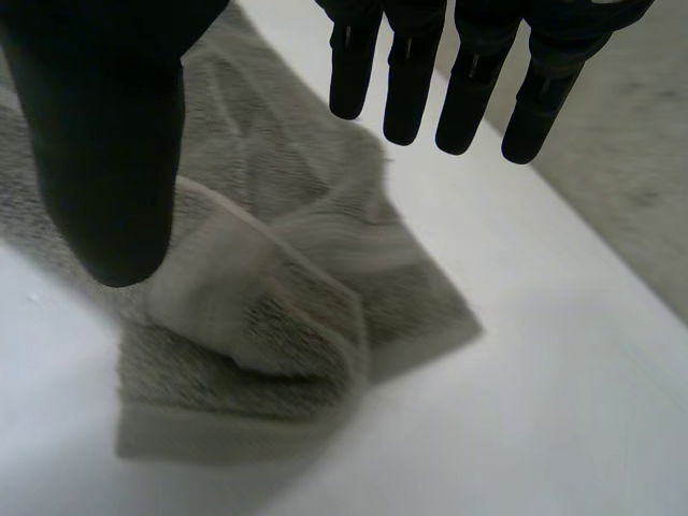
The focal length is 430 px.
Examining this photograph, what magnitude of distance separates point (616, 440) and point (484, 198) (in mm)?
249

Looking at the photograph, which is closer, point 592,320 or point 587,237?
point 592,320

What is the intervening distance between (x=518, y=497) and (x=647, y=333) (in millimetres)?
322

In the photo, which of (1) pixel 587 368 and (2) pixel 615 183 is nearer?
(1) pixel 587 368

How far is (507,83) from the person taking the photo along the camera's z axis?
0.631m

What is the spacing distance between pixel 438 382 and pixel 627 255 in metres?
0.453

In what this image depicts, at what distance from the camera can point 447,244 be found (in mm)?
348

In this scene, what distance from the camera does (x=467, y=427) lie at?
0.769 ft

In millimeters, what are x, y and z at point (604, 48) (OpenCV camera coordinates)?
(339, -264, 537)

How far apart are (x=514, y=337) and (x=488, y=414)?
82mm

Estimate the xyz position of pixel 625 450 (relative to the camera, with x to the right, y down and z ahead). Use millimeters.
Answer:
(197, 136, 289)

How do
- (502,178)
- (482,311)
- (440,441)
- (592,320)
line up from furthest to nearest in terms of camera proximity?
(502,178) > (592,320) > (482,311) > (440,441)

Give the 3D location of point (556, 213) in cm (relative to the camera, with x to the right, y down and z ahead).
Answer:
(27.7, -5.3, 54.1)

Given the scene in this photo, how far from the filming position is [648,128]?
51.8 cm

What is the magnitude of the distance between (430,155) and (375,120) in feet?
0.228

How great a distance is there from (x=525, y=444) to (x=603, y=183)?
44.9 cm

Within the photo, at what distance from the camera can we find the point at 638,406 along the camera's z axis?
33.6 cm

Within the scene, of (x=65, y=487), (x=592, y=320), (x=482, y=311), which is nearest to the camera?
(x=65, y=487)

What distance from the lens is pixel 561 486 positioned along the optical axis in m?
0.240

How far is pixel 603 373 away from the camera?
342 millimetres

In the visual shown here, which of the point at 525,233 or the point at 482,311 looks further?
the point at 525,233

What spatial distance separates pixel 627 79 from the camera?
0.525 meters

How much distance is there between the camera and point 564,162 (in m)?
0.592
